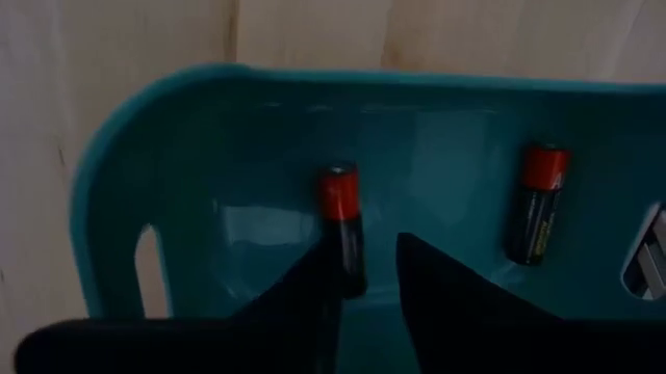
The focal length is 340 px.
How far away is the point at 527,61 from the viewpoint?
122 millimetres

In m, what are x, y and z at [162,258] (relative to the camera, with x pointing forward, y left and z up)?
(0.109, 0.056, -0.022)

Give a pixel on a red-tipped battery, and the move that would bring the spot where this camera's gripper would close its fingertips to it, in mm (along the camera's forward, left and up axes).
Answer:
(341, 224), offset (5, 8, 7)

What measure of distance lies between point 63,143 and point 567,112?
16.7 cm

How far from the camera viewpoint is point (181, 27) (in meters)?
0.098

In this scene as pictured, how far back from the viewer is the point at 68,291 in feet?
0.399

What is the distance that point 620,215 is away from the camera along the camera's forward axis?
11.3 cm

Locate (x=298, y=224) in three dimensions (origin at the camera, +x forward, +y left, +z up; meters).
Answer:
(0.126, 0.014, -0.013)

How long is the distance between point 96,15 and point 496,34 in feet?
0.412

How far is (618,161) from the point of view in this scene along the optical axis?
0.109 meters

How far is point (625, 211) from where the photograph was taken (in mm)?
112

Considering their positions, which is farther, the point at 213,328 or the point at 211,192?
the point at 211,192

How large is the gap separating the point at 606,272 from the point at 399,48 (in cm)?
10.8

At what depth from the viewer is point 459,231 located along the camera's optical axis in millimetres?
140

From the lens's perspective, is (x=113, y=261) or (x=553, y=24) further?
(x=553, y=24)

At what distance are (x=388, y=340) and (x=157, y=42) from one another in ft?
0.428

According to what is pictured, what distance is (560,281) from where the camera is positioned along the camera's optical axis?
0.437 feet
